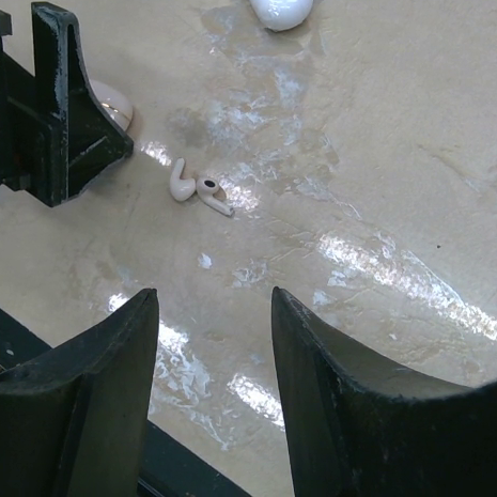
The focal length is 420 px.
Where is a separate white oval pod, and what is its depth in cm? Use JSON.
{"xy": [283, 5], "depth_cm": 27.5}
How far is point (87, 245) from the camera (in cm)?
30.4
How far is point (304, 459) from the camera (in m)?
0.092
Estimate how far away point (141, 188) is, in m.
0.301
